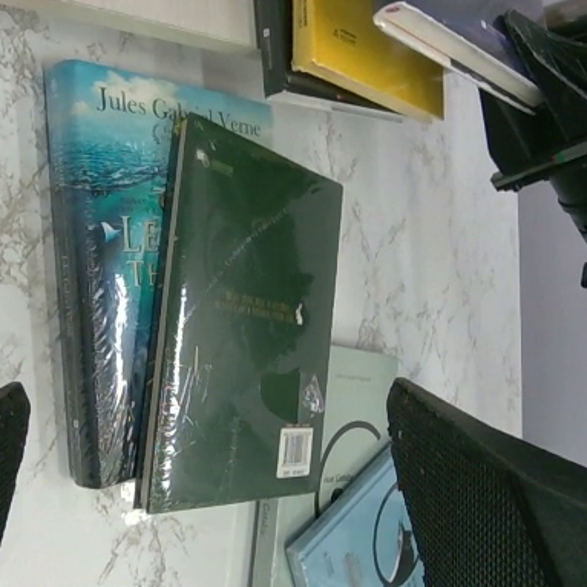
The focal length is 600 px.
(1) In a Cartesian frame with y pointing up over the image, would subtracting the y of the dark green book at <238, 380> from the y of the blue book at <357, 570> give a negative or positive number?
Solution: negative
(2) From the camera's view, which way should the dark green book at <238, 380> be slid if it is meant to get closer to the blue book at <357, 570> sideways: right or left?
Solution: right
(3) Does the dark green book at <238, 380> sit sideways between the blue book at <357, 570> and the image's right edge?
Solution: no
